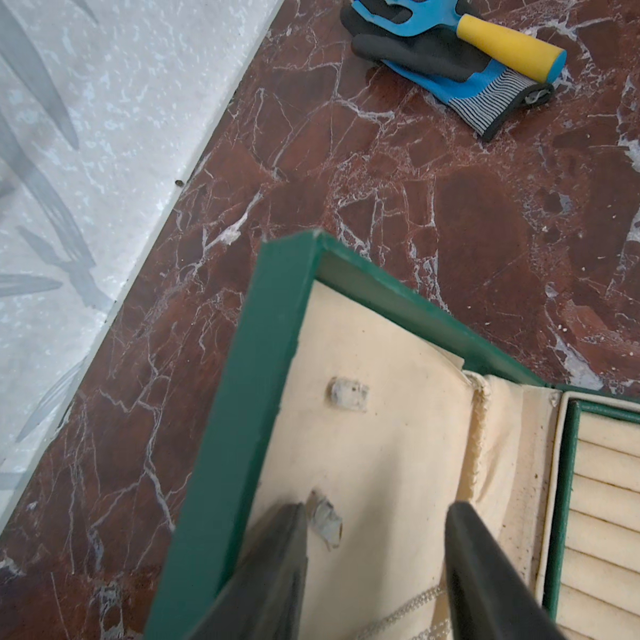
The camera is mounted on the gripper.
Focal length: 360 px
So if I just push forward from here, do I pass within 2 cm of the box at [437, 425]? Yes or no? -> no
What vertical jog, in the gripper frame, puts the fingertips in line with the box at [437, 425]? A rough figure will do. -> For the arm to point straight at the box at [437, 425], its up/down shift in the gripper's own frame is 2 cm down.
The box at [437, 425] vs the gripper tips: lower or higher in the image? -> In the image, the box at [437, 425] appears higher than the gripper tips.
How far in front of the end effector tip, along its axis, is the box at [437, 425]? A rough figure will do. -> That'd be 6 cm.
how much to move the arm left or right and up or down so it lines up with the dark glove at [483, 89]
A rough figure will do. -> Jog 10 cm to the right and 11 cm up.
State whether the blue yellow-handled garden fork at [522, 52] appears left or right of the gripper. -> right
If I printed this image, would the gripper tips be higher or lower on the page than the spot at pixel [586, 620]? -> In the image, the gripper tips appear higher than the spot at pixel [586, 620].
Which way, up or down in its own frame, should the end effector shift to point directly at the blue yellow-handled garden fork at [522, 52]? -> For pointing at the blue yellow-handled garden fork at [522, 52], the required vertical shift in the gripper's frame is up.
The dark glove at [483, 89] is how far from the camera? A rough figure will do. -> Roughly 33 cm from the viewpoint.
